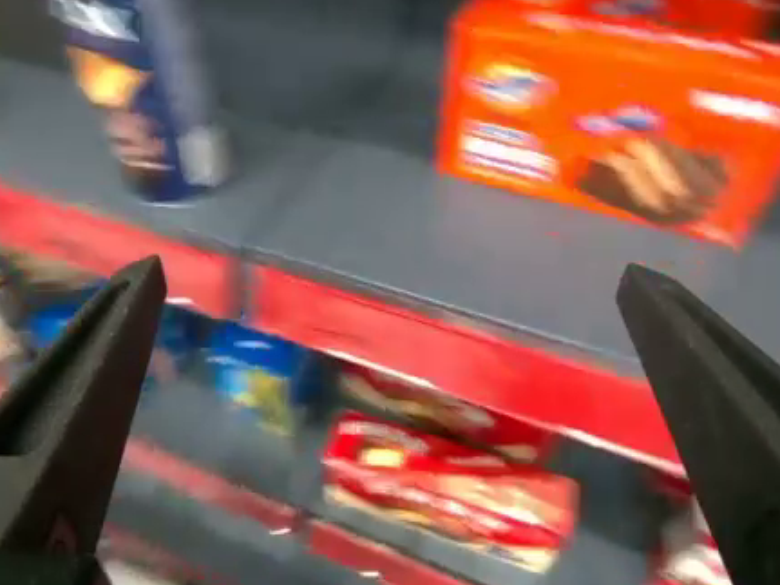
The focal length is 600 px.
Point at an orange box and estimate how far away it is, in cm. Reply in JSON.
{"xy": [643, 124], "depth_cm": 30.9}
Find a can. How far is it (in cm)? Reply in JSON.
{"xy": [122, 9], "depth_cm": 29.5}
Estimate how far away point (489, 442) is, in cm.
64.0
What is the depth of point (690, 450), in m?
0.099
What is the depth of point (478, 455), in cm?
58.1
